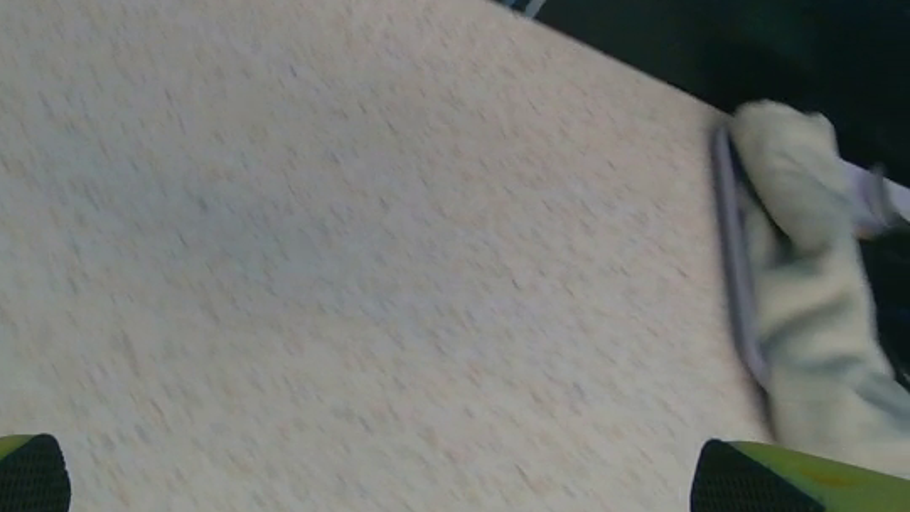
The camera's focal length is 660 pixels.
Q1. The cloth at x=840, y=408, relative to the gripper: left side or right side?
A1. Right

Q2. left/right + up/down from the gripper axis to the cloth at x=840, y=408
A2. Right 23.7 cm, down 16.0 cm

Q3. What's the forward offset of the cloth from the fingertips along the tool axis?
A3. Approximately 19.3 cm

